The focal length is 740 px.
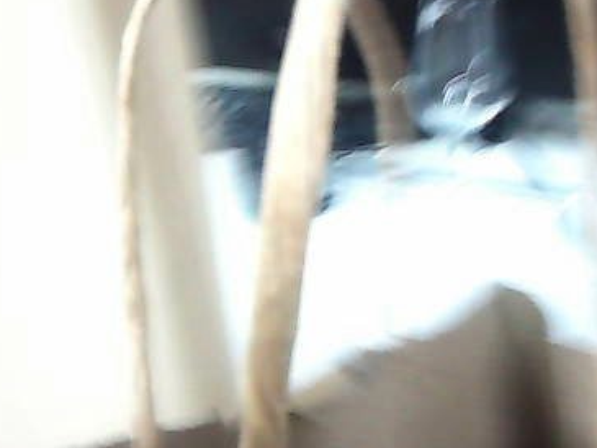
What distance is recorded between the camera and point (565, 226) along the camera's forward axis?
0.669m

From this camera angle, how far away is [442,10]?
22.41 inches

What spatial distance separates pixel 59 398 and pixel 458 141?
553mm

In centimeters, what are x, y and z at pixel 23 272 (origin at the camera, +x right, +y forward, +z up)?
(-11.4, 32.1, -2.0)

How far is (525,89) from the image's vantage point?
69.8 centimetres

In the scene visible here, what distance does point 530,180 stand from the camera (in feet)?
2.388

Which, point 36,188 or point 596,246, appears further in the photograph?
point 596,246

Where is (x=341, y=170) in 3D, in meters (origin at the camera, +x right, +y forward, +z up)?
(0.045, 0.776, 0.056)

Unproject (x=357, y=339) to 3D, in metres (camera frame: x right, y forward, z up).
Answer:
(0.046, 0.576, -0.090)

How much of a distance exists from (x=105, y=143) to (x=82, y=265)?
64mm

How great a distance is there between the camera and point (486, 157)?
77.1 cm

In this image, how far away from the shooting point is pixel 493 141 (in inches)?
31.44

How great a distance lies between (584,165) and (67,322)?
0.576m

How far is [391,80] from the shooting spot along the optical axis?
743 millimetres

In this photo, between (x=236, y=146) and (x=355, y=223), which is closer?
(x=355, y=223)

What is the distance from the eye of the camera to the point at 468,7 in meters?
0.559

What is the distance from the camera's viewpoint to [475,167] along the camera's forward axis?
29.90 inches

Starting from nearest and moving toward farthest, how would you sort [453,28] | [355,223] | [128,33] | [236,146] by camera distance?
[128,33] < [453,28] < [355,223] < [236,146]

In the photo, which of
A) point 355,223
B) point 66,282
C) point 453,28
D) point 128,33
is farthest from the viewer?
point 355,223

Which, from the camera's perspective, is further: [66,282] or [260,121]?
[260,121]

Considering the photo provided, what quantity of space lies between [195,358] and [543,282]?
0.368 meters

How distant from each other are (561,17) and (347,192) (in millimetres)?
257

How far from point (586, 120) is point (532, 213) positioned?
16.8 cm
